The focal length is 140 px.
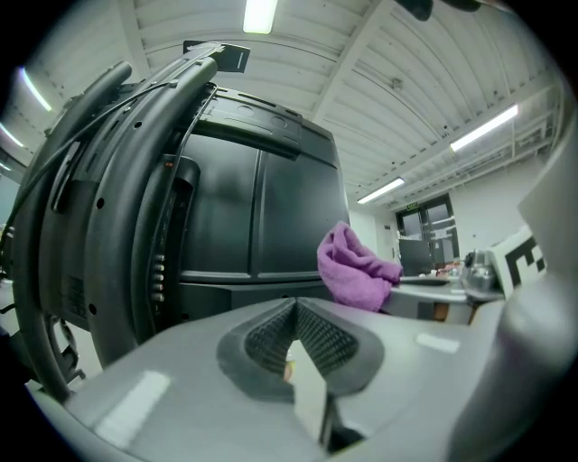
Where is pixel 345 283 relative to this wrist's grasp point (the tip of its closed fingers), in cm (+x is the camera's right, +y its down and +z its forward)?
(4.4, 0.0, 1.4)

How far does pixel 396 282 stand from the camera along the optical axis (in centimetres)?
11.7

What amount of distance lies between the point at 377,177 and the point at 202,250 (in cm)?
307.9

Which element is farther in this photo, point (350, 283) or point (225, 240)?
point (225, 240)

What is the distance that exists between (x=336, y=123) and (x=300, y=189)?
70.39 inches

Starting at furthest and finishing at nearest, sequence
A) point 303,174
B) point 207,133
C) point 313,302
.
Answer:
point 303,174
point 207,133
point 313,302

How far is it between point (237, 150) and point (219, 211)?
15.2 centimetres

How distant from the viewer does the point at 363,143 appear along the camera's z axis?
66.42 inches

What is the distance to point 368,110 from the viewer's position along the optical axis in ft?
3.921

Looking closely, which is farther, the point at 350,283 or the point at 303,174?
the point at 303,174

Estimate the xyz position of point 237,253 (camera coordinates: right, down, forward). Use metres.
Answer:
(-0.094, 0.040, 0.222)

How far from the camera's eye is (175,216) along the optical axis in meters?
0.182

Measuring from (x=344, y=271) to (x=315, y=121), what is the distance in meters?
1.776

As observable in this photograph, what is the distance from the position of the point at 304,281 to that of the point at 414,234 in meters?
3.829

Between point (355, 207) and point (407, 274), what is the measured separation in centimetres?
224.7

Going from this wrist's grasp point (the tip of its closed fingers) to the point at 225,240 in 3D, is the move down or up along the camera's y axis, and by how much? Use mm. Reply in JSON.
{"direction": "up", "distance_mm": 35}

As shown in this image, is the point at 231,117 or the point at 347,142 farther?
the point at 347,142

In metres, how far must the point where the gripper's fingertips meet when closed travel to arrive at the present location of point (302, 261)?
0.165

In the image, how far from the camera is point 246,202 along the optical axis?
0.250m

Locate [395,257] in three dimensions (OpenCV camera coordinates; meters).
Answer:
(2.556, 0.702, 2.905)

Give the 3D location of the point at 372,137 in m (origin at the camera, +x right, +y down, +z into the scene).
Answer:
(1.141, -1.312, 1.567)

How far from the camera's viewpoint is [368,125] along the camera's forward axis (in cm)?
140.1

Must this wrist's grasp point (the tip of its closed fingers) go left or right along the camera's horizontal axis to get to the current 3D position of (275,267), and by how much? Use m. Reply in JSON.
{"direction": "left", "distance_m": 0.040}

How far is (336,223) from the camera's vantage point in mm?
345

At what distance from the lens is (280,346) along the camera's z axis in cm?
8.1

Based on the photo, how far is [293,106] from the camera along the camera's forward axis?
1.292 metres

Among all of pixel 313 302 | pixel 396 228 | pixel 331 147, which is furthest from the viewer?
pixel 396 228
